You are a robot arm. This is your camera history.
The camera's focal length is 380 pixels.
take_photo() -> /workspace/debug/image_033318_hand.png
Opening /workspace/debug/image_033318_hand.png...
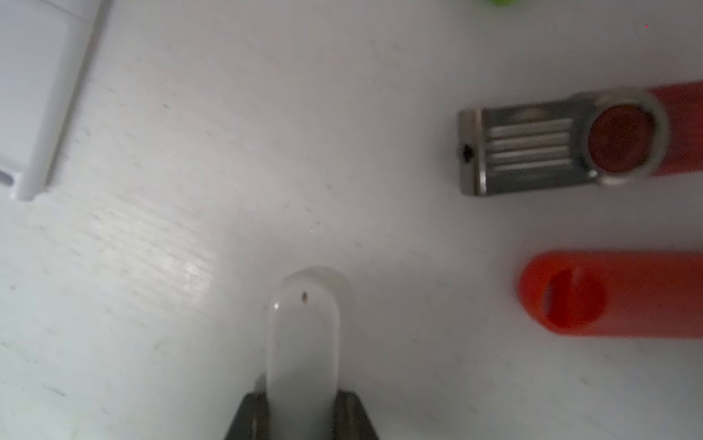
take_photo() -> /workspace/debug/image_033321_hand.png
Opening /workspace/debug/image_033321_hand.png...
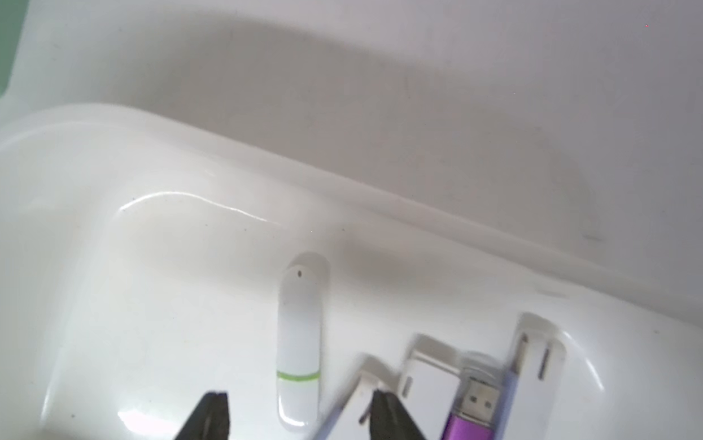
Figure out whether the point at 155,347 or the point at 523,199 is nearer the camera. point at 155,347
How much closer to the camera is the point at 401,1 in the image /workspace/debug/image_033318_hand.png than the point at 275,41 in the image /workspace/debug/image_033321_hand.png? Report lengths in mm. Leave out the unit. 70
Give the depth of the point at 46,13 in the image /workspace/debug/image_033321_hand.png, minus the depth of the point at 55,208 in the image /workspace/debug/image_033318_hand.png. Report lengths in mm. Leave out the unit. 55
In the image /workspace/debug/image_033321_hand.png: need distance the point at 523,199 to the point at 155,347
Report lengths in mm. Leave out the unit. 157
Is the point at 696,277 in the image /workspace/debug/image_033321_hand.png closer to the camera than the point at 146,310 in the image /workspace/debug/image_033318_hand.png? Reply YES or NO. NO
